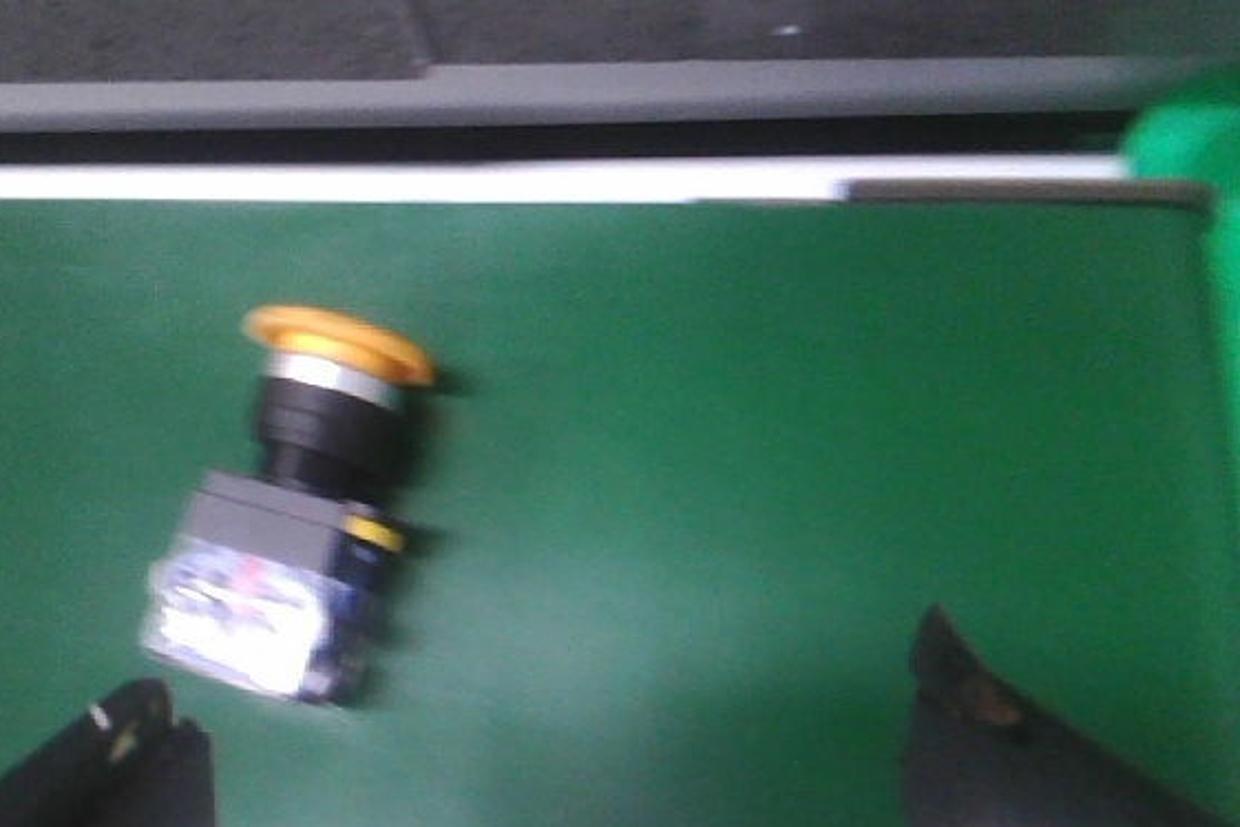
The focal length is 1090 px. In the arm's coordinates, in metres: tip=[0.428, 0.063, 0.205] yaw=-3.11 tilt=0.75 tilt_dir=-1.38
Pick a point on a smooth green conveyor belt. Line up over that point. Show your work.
Smooth green conveyor belt: at (737, 434)
Spot straight below the gripper: (634, 810)
Offset right in the image ≈ 0.026 m
Offset up in the image ≈ 0.074 m
Image right, in the arm's axes = (cos(yaw), sin(yaw)) = (cos(-3.11), sin(-3.11)) = (-1.000, -0.032)
Image up, in the arm's axes = (-sin(yaw), cos(yaw)) = (0.032, -1.000)
Move = offset right * image right + offset up * image up = 0.026 * (-1.000, -0.032) + 0.074 * (0.032, -1.000) = (-0.024, -0.075) m
Target = tip + move = (0.428, 0.063) + (-0.024, -0.075) = (0.404, -0.012) m
Length of the move = sqrt((-0.024)^2 + (-0.075)^2) = 0.079 m
Lined up before moving (within 0.02 m)? 0.079 >= 0.02, so no
